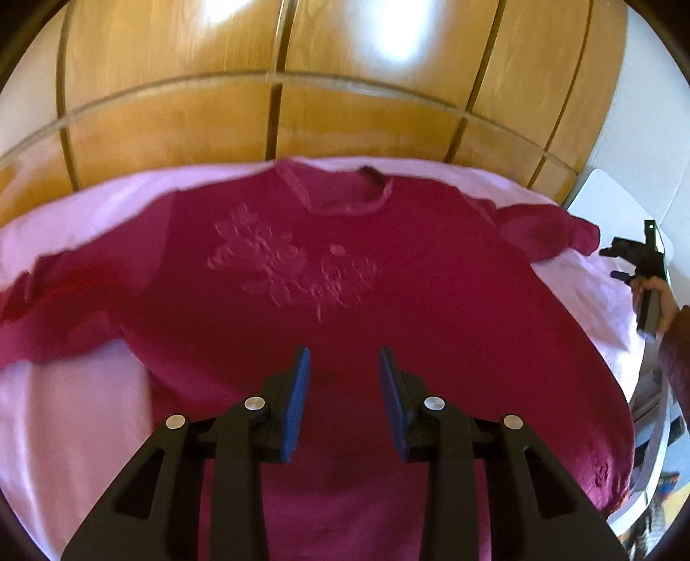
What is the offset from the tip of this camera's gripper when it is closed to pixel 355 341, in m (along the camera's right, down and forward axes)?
(0.006, -0.003, 0.034)

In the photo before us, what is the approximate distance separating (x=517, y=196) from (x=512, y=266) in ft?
1.167

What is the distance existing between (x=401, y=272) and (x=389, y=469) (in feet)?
0.493

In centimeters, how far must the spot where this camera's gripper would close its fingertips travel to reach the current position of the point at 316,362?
2.4

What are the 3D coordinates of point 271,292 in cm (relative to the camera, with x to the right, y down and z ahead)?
(-4.9, 0.2, 17.3)

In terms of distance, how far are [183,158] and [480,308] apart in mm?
461

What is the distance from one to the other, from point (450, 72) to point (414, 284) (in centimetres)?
47.1

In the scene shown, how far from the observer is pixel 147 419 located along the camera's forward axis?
0.107m

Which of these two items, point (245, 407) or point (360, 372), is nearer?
point (245, 407)

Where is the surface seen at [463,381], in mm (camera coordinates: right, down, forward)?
(79, 61, 159)

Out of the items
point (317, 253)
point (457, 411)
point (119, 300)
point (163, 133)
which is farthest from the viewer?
point (163, 133)

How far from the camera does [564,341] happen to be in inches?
7.77

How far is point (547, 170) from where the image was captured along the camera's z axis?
626mm

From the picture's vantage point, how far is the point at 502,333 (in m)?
0.192

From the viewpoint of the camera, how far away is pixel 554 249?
343mm

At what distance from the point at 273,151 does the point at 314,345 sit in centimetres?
36.9

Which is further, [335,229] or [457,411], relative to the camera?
[335,229]

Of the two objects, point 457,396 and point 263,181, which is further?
point 263,181

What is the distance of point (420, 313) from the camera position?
19.1cm

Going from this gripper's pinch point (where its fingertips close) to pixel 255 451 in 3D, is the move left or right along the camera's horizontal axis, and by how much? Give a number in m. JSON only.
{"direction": "left", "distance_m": 0.024}

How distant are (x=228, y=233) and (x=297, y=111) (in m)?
0.288

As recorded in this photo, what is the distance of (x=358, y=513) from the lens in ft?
0.301

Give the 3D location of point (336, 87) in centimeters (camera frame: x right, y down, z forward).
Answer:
(-1.6, -32.9, 34.3)

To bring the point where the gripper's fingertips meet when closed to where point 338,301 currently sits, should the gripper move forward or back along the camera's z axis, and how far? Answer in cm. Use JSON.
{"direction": "forward", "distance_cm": 5.2}

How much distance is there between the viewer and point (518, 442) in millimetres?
55

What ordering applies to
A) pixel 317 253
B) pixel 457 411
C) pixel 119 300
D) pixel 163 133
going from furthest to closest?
pixel 163 133
pixel 317 253
pixel 119 300
pixel 457 411

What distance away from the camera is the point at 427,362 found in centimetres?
16.4
